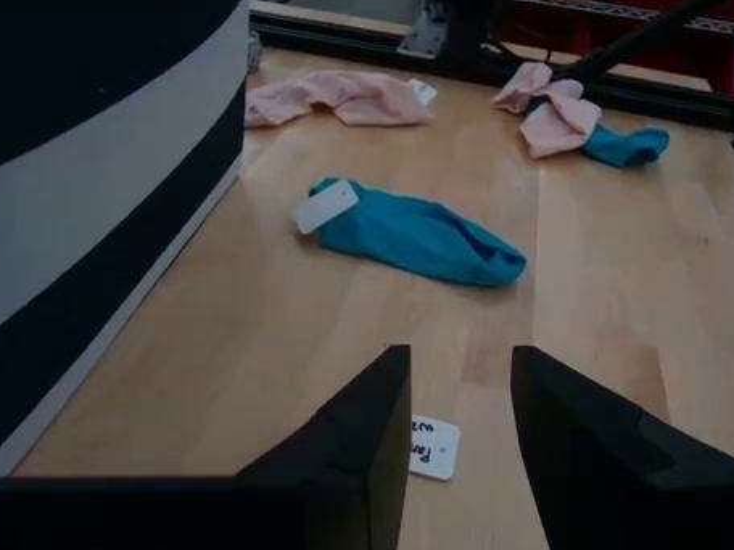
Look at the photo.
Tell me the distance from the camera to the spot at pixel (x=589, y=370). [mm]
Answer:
I'd say 323 mm.
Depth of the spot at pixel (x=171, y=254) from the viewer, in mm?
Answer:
371 mm from the camera.
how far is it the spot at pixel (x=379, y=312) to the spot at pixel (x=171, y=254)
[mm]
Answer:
Roughly 148 mm in a straight line.
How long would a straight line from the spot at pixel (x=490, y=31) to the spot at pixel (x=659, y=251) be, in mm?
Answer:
Around 367 mm.
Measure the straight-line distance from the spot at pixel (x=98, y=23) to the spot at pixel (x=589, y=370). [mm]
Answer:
About 317 mm, straight-line.
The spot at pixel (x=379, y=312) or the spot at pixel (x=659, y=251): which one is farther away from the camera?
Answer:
That would be the spot at pixel (x=659, y=251).
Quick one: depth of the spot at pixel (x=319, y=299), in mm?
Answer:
Somewhere near 361 mm.
